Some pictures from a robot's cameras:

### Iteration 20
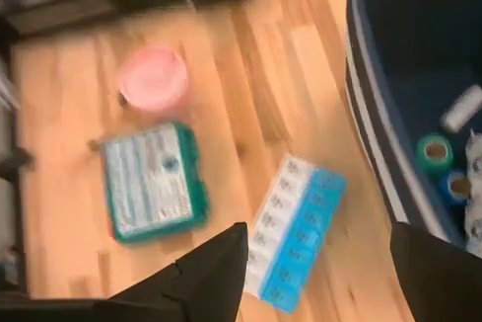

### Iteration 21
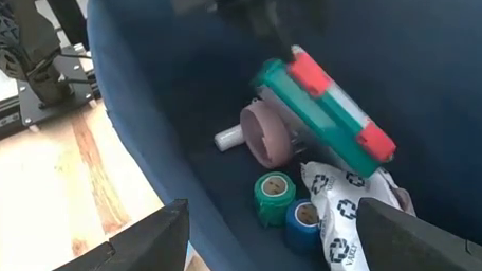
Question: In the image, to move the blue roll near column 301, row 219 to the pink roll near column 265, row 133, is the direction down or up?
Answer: up

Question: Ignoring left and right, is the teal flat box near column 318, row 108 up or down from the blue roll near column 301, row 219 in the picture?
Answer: up

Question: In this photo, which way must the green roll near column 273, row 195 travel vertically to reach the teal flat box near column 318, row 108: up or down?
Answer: up

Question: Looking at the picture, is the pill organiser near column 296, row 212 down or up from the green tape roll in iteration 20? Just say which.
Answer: down

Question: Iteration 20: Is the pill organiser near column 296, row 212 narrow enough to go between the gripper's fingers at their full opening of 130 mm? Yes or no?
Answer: Yes

